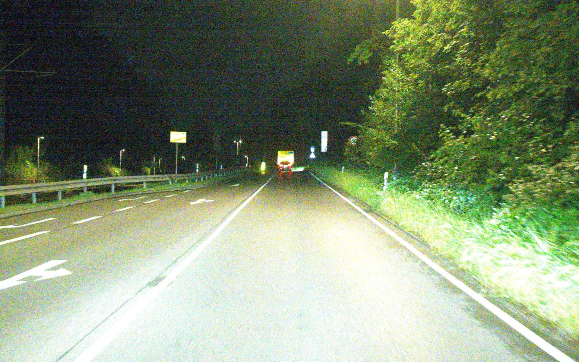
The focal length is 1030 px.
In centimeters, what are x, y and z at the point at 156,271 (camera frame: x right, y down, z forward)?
(-173, 124, 1368)

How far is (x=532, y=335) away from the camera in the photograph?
351 inches

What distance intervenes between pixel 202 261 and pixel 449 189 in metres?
8.77

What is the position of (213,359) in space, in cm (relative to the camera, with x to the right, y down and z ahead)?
(-56, 137, 780)

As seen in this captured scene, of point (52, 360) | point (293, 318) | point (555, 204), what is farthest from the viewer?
point (555, 204)

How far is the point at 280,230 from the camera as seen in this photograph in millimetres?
21506

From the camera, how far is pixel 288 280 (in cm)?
1287

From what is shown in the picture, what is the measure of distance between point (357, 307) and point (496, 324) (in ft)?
5.14

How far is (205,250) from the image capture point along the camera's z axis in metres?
17.0

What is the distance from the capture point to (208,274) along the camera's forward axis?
43.9 ft

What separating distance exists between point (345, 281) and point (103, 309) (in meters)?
3.66

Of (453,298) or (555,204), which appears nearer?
(453,298)

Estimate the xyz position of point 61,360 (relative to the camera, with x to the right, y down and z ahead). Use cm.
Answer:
(-168, 134, 766)

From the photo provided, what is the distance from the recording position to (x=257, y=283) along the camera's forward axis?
41.6ft

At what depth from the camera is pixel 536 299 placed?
414 inches

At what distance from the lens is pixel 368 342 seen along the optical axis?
857cm

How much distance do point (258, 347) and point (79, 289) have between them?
4.08 meters

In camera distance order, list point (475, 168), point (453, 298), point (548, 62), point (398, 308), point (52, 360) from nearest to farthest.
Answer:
point (52, 360)
point (398, 308)
point (453, 298)
point (548, 62)
point (475, 168)

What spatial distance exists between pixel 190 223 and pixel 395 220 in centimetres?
479

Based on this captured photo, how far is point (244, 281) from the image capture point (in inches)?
499

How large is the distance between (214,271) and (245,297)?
262cm

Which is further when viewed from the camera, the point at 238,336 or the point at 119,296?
the point at 119,296

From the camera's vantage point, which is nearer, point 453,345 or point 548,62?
point 453,345
